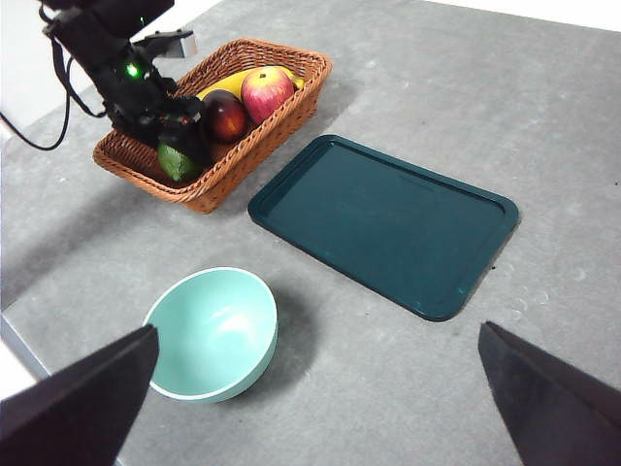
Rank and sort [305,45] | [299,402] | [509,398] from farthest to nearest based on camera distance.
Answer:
[305,45] > [299,402] > [509,398]

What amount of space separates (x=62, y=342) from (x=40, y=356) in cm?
2.4

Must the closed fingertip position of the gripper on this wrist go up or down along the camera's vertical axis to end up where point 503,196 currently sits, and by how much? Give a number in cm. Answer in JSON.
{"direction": "up", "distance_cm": 6.6}

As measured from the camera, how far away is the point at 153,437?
0.373 m

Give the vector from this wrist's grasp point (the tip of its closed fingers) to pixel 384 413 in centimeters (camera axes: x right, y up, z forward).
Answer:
(5.2, -11.6, 22.9)

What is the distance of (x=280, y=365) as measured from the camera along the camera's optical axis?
0.393m

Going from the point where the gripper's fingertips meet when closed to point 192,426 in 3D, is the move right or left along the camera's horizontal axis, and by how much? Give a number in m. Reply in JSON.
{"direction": "left", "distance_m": 0.108}

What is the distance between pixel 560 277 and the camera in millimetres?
400

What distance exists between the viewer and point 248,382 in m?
0.346

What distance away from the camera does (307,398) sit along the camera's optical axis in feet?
1.214

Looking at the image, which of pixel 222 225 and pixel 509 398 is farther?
pixel 222 225

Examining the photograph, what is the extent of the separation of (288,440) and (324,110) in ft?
1.416

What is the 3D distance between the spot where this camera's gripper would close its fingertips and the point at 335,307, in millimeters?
300

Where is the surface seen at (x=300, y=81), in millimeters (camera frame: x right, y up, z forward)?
(-25, 206, 600)

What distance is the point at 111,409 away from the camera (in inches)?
3.95

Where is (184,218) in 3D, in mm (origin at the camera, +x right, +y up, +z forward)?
(-161, 15, 529)

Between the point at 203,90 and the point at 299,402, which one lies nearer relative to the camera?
the point at 299,402

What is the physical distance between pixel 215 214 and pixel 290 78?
21.2 cm

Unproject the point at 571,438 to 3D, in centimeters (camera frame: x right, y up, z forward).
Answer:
(4.9, -4.0, 8.4)

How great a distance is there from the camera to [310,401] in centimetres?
36.9

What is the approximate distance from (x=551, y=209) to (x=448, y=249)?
0.116 m

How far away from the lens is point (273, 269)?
0.461 meters

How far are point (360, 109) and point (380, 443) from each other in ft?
1.398

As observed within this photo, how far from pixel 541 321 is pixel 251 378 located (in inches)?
9.81

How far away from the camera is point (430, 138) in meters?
0.545

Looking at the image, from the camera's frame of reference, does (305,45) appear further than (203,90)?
Yes

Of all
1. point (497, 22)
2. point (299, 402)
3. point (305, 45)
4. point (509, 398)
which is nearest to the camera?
point (509, 398)
